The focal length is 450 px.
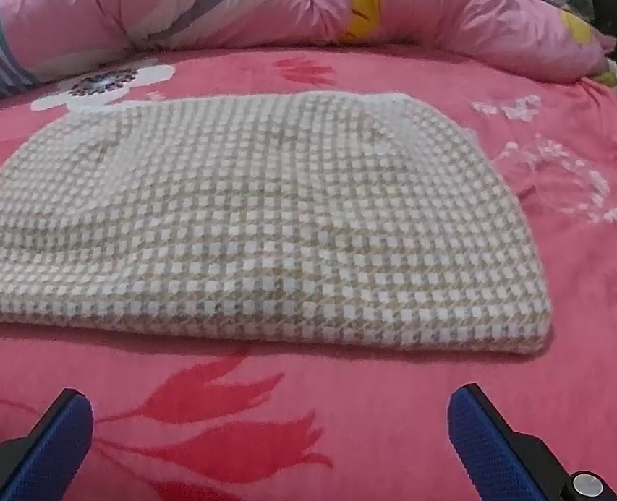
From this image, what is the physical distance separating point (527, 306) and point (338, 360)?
0.128 metres

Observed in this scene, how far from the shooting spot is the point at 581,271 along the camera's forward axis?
1.054 feet

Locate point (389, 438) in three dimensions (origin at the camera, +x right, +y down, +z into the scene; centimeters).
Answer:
(4.5, 10.0, 22.1)

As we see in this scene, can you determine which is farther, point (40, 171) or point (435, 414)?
point (40, 171)

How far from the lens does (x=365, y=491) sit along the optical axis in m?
0.202

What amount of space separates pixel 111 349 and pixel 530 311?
26.9 centimetres

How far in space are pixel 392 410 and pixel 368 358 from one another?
0.037 m

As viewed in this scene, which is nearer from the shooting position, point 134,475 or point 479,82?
point 134,475

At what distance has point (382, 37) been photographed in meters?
0.786

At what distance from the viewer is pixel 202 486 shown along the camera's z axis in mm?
204

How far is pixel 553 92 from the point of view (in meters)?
0.668

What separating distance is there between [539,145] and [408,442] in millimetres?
431

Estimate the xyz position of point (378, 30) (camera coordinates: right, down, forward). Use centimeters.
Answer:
(13.9, -41.9, 76.7)

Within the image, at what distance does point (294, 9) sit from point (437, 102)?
0.329 meters

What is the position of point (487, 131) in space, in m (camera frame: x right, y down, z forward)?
(0.222, -0.146, 0.503)

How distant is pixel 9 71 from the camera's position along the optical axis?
63.9 centimetres

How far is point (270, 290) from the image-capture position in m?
0.256

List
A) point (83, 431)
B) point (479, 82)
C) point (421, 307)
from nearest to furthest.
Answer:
point (83, 431), point (421, 307), point (479, 82)

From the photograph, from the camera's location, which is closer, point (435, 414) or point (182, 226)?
point (435, 414)

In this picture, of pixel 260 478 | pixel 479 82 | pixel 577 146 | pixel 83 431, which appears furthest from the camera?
pixel 479 82

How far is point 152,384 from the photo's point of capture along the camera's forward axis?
243mm

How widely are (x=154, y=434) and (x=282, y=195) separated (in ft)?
0.582

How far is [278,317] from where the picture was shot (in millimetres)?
256
